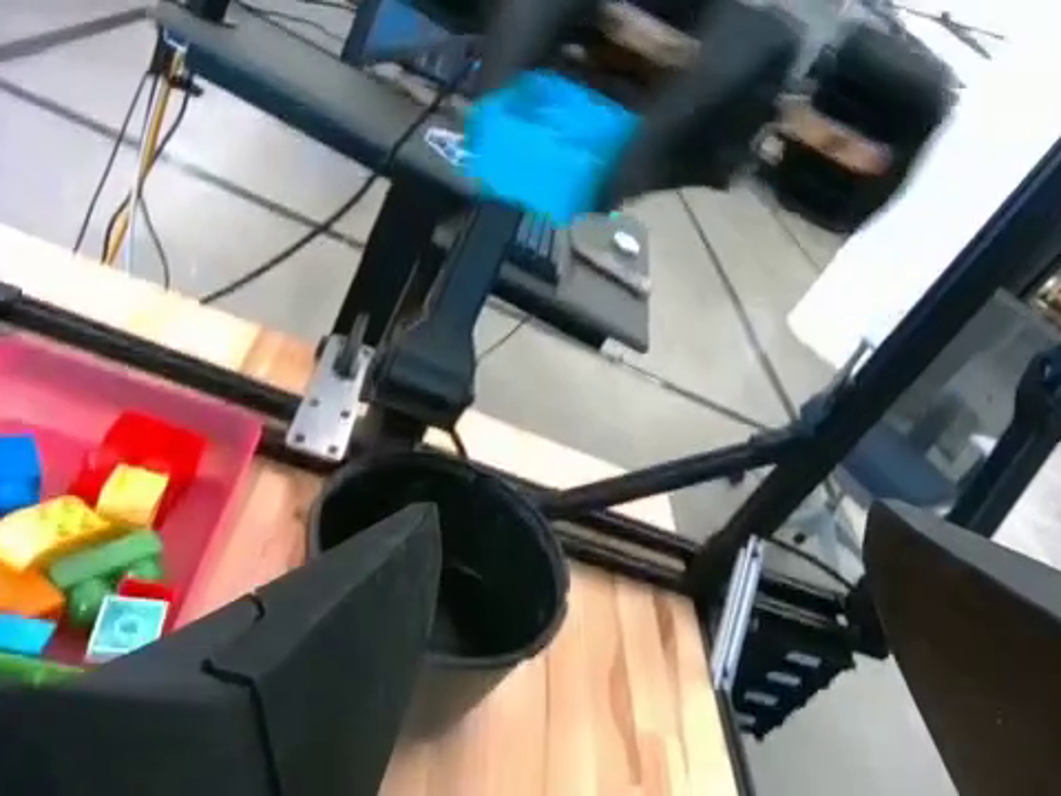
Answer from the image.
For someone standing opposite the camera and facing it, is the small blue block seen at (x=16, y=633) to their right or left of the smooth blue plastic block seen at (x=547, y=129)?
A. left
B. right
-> B.
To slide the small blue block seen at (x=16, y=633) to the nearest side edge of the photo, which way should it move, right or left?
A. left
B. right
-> A.
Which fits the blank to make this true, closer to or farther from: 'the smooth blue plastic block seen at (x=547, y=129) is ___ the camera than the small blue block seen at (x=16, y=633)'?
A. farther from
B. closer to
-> B.
